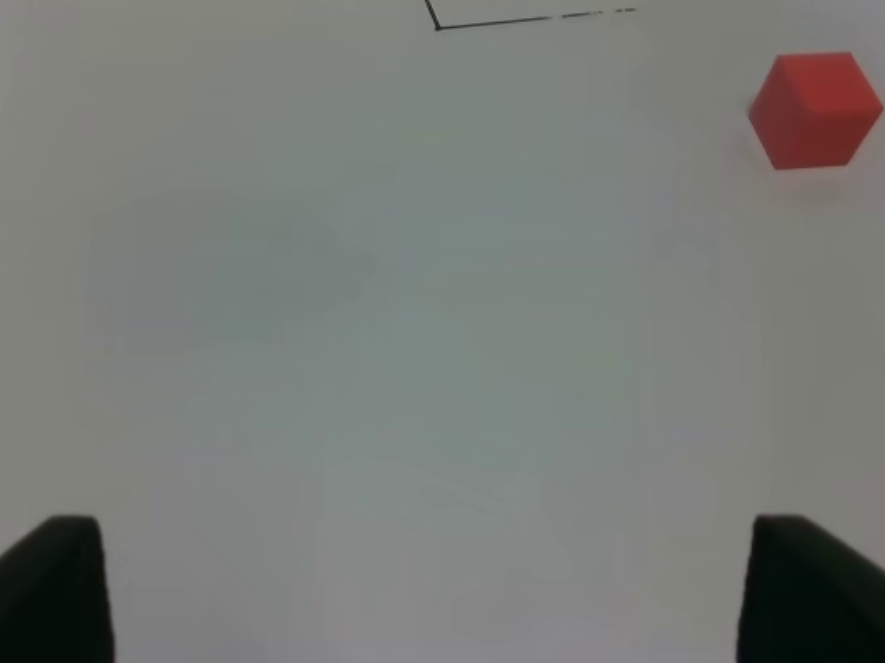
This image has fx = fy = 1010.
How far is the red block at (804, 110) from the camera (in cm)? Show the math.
Real size ≈ 6.1 cm
Endpoints: (750, 114), (882, 106)
Apparent size = sqrt((882 - 750)^2 + (114 - 106)^2) = 132 px
Depth = focal length * real size / apparent size = 1010 * 6.1 / 132 = 46.7 cm
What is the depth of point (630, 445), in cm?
38.3
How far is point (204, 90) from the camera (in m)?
0.485
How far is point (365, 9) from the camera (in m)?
0.534
